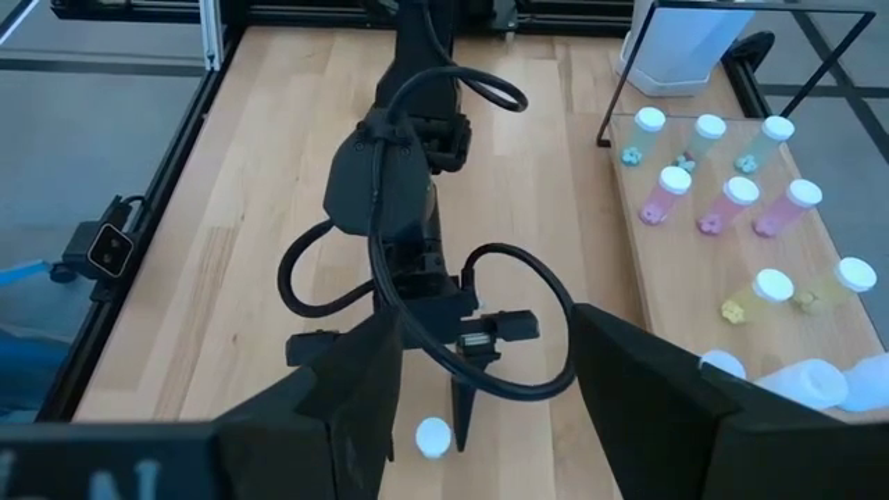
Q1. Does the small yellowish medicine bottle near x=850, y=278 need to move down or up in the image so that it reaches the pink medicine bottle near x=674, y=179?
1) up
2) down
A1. 1)

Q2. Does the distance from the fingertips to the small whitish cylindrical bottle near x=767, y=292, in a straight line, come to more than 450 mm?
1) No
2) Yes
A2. 1)

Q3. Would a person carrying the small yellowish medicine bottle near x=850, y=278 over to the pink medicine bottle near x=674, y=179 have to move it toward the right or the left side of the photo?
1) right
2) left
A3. 2)

